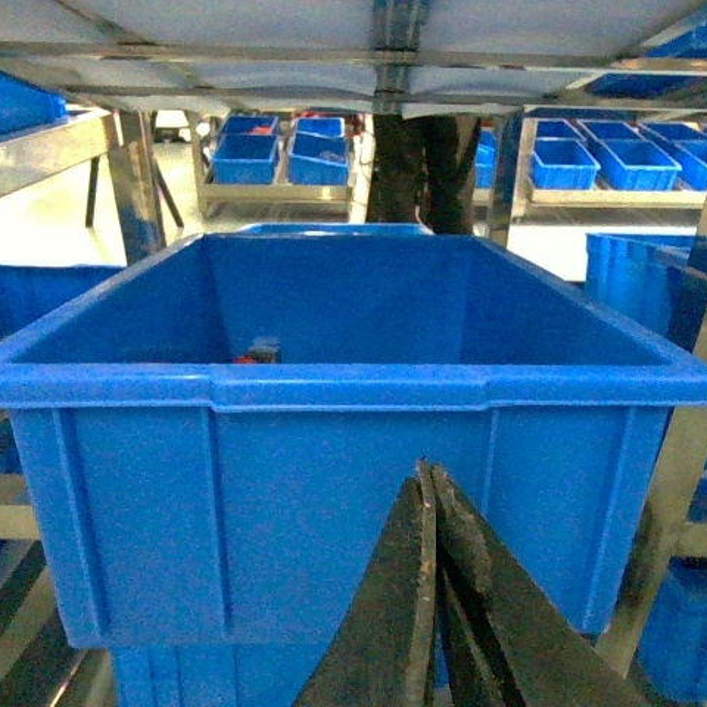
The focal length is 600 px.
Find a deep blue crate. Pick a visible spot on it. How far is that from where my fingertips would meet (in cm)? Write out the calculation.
Where the fingertips would meet: pixel (425, 503), depth ≈ 10.0 cm
Deep blue crate: pixel (430, 346), depth ≈ 75.0 cm
Ahead = object depth - fingertip depth = 75.0 - 10.0 = 65.0 cm
Right of the fingertips ≈ 6.3 cm
Down from the fingertips ≈ -5.1 cm
Distance = √(ahead² + right² + down²) = √(65.0² + 6.3² + (-5.1)²) = 65.5 cm
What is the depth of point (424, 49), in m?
0.54
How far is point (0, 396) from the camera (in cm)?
25.7
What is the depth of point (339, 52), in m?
0.54
